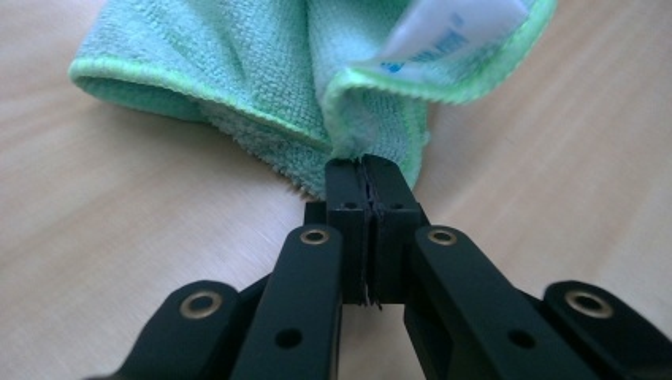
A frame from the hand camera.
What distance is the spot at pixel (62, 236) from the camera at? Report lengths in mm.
99
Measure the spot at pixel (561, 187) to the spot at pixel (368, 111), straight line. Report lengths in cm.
8
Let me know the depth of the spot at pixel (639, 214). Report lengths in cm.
13
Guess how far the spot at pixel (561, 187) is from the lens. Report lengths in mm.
128
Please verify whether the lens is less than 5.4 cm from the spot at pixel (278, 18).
No
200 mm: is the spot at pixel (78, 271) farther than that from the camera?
No
